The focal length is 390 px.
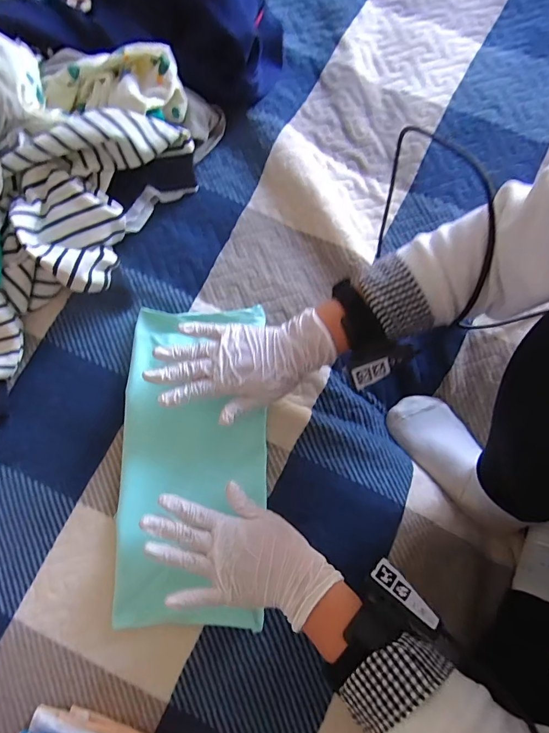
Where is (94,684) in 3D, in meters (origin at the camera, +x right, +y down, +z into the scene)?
(-0.188, 0.332, 0.360)

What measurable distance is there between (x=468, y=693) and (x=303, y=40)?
81.9 centimetres

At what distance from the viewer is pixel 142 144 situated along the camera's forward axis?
1.504 feet

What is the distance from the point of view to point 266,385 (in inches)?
16.19

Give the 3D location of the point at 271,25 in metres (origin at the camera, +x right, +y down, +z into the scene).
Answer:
(-0.011, -0.461, 0.582)

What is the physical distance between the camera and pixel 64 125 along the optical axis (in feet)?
1.417

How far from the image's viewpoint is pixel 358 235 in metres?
0.540

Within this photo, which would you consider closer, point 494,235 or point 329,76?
point 494,235

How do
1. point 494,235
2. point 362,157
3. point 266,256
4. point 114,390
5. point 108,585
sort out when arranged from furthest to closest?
point 362,157 > point 266,256 > point 114,390 > point 108,585 > point 494,235

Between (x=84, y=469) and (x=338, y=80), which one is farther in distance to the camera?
(x=338, y=80)

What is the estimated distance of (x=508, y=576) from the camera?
1.611ft

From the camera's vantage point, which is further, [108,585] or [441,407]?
[441,407]

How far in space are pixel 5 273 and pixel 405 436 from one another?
0.531m

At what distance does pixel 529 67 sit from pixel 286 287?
0.500 m

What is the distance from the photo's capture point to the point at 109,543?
1.324 ft

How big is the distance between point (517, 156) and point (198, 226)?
1.485 ft

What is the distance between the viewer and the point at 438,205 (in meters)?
0.572

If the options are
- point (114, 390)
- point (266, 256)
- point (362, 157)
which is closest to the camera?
point (114, 390)

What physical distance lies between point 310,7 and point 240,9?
0.213 m

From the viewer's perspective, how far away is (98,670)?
0.364 metres

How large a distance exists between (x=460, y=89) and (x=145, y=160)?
1.548 feet

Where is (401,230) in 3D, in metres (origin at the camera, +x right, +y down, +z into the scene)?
(0.164, -0.176, 0.566)

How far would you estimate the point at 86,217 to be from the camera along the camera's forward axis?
0.451 m
